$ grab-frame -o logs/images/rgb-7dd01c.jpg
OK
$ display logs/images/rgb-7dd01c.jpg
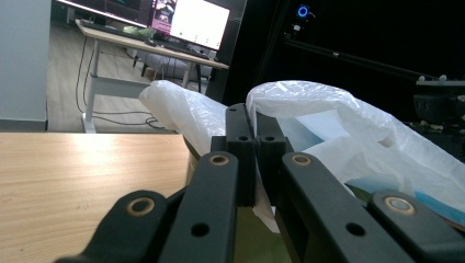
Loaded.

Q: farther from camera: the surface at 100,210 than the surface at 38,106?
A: no
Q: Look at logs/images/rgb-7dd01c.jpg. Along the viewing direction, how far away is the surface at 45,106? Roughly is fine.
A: 5 feet
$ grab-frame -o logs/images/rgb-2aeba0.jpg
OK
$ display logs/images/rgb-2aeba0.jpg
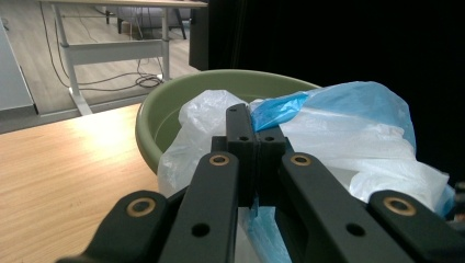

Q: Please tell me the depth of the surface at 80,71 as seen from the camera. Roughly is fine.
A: 7 feet
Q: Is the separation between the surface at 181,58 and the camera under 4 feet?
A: no
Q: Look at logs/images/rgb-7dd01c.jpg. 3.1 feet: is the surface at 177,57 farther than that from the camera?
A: yes
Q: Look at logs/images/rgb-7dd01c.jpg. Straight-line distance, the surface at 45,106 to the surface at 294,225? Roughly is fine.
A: 6 feet
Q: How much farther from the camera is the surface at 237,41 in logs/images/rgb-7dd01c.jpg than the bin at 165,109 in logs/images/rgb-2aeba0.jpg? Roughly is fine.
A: 5 feet
